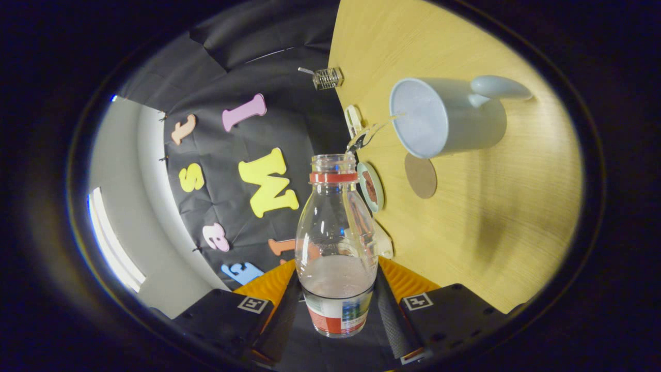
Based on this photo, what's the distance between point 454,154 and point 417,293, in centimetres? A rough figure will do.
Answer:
Approximately 17 centimetres.
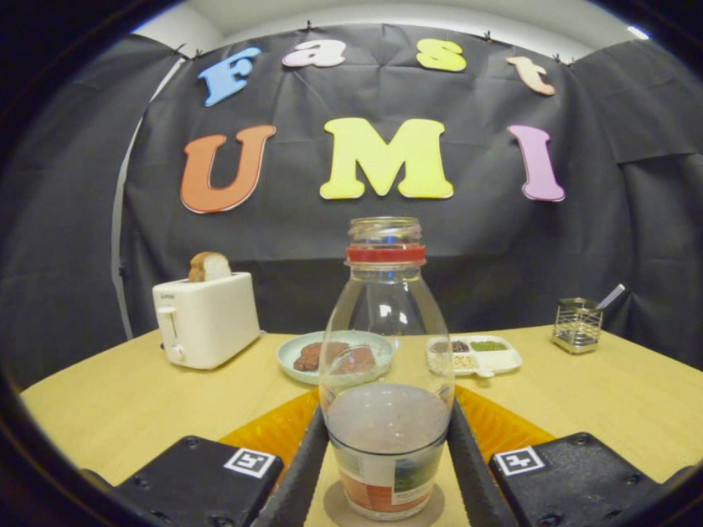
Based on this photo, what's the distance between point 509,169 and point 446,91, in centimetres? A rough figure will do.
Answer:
Approximately 37 centimetres.
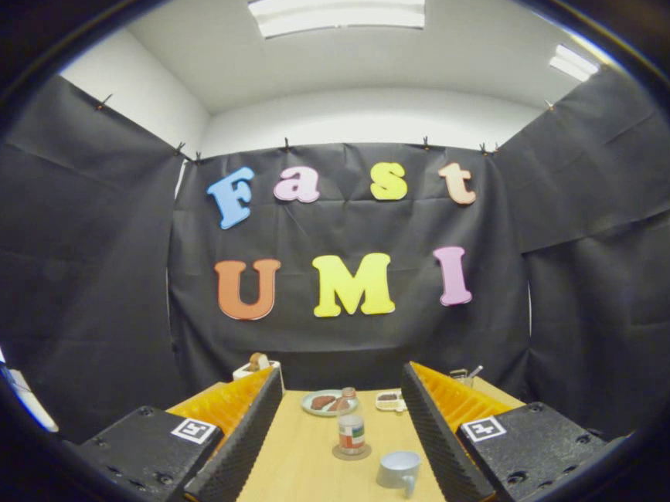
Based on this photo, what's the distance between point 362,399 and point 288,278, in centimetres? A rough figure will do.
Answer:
Approximately 65 centimetres.
